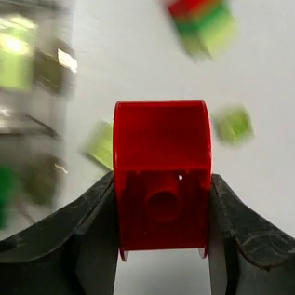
Please report the distance between the lens and the red lego seen at column 162, row 175. In inches, please. Reply in plain English. Answer: The red lego seen at column 162, row 175 sits about 4.9 in away.
Determine the physical width of the red lego seen at column 162, row 175. In inches, please. Reply in plain English. Answer: roughly 1.3 in
Could you tell me how long the red lego seen at column 162, row 175 is in the real world (inches)? Reply in plain English. Answer: About 2.1 in, I think.
